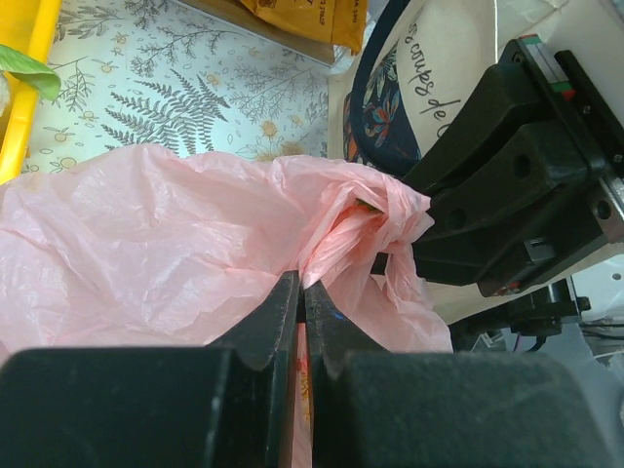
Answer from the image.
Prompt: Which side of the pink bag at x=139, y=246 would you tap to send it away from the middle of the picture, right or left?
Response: right

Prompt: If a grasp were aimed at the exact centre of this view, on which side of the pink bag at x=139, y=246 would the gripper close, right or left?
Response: right

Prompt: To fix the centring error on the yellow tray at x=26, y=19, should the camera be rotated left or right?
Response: left

